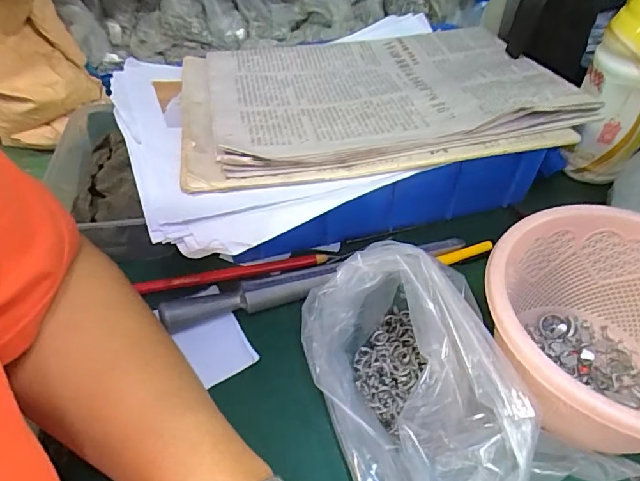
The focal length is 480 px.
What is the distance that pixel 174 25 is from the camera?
2.279 metres

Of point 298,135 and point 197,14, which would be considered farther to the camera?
point 197,14

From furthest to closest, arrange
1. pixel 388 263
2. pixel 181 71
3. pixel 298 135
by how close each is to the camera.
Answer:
pixel 181 71, pixel 298 135, pixel 388 263

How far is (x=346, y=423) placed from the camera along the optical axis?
0.925 feet

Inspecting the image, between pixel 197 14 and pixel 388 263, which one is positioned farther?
pixel 197 14

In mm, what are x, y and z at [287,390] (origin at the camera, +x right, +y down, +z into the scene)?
(-22, 99, 319)

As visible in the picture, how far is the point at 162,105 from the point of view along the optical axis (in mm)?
387

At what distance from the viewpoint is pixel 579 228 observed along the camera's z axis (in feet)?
1.040

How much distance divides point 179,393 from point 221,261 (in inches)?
6.84

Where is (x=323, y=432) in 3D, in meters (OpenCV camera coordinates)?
(0.002, 0.119, 0.302)

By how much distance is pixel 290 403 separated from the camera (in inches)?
12.37

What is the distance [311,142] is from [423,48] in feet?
0.615

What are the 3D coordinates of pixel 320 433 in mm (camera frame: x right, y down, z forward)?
(1, 120, 301)

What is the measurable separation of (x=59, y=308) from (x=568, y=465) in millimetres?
277

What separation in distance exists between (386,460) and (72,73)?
2.045 meters

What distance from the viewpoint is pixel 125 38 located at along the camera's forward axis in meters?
2.274

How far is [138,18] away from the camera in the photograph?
2.327m

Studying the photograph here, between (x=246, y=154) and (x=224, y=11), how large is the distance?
256.3cm

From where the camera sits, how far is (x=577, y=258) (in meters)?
0.333

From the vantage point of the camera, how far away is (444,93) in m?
0.384

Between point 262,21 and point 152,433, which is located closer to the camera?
point 152,433

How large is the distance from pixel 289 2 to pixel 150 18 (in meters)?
0.670

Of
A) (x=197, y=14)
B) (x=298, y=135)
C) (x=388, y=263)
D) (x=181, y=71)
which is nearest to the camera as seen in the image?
(x=388, y=263)
